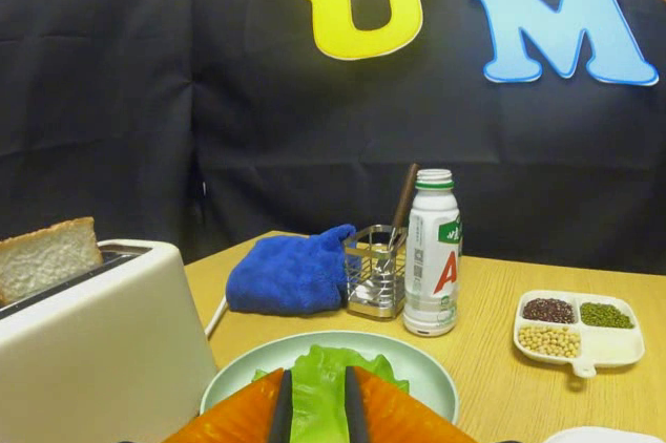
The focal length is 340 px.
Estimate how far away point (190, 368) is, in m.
0.246
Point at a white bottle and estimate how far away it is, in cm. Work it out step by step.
Pixel: (432, 255)
Endpoints: (405, 251), (461, 253)
Size in the image = sqrt((461 - 405)^2 + (253 - 251)^2) = 56 px
Actual size: about 6.0 cm
Distance from the camera = focal length * actual size / size in the image = 340 * 6.0 / 56 = 36.4 cm
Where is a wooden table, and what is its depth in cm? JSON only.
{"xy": [524, 396], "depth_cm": 24.2}
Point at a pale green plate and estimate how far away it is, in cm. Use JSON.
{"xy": [430, 371], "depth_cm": 26.9}
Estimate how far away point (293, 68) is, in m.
0.796
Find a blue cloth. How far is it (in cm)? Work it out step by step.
Pixel: (289, 274)
Endpoints: (226, 286), (342, 267)
Size in the image = sqrt((342 - 226)^2 + (286 - 267)^2) = 118 px
Actual size: about 16.1 cm
Distance from the camera = focal length * actual size / size in the image = 340 * 16.1 / 118 = 46.4 cm
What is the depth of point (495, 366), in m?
0.293
